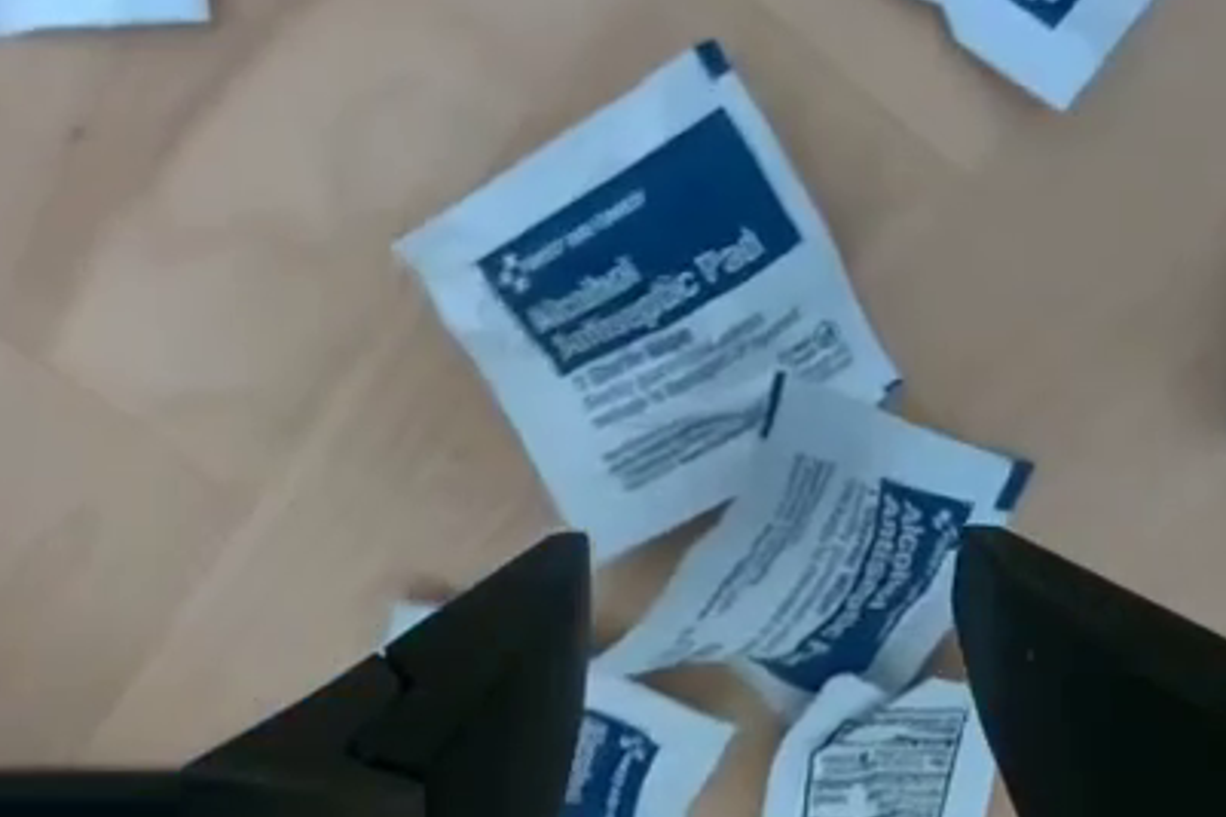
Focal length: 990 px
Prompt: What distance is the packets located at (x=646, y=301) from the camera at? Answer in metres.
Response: approx. 0.125m

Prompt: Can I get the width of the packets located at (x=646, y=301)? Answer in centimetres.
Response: approx. 4.8cm

